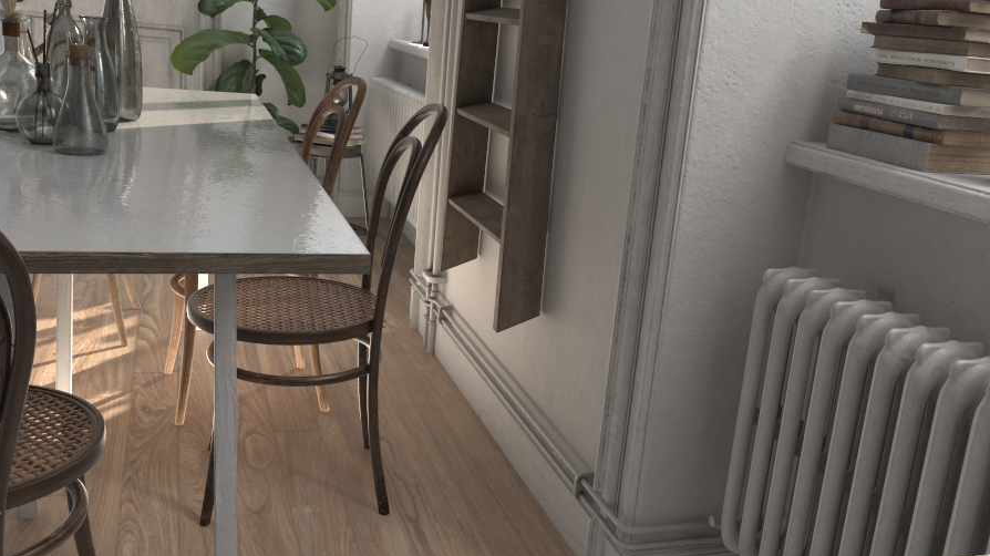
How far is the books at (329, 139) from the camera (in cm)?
423.1
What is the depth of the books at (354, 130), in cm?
420.8
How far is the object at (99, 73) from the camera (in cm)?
224.0
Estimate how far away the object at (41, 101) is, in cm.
200.3
